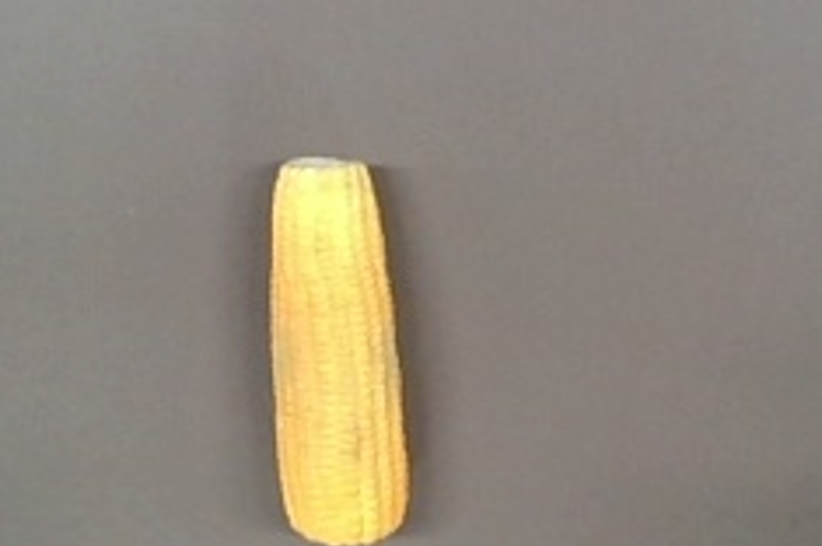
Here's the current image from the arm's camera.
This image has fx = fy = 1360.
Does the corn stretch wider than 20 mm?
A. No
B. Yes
B
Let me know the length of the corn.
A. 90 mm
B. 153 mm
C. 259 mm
B
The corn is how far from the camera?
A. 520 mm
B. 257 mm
A
